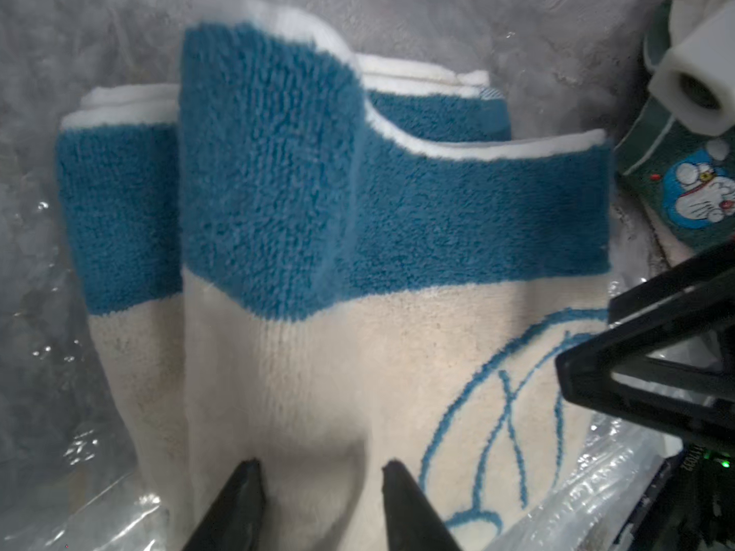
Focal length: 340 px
up-down alignment to the towel at 291,342, tool frame: 38 millimetres up
end effector to the towel at 291,342 axial: 10 millimetres
the towel at 291,342 lateral offset from jaws: 9 millimetres left
